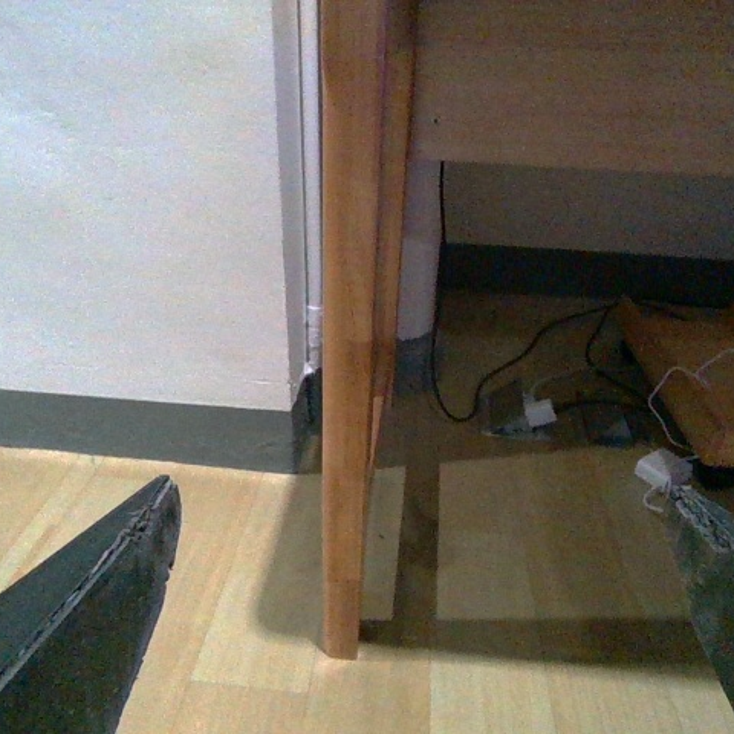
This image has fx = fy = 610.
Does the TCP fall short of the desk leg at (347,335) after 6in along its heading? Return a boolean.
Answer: true
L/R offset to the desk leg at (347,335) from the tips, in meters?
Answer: left: 0.021
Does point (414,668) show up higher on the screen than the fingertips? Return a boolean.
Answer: false
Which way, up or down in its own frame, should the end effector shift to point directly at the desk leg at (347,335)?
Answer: down
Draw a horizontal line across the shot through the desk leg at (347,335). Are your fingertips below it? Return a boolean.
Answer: true
